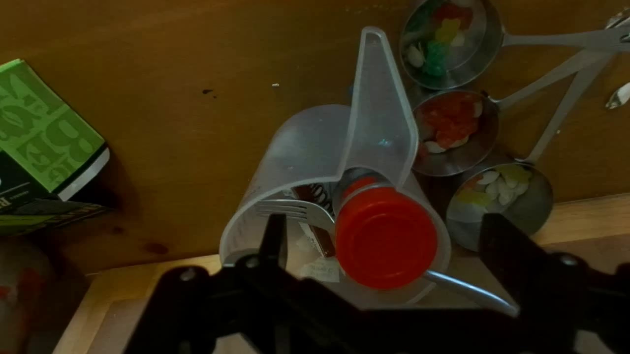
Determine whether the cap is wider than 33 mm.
Yes.

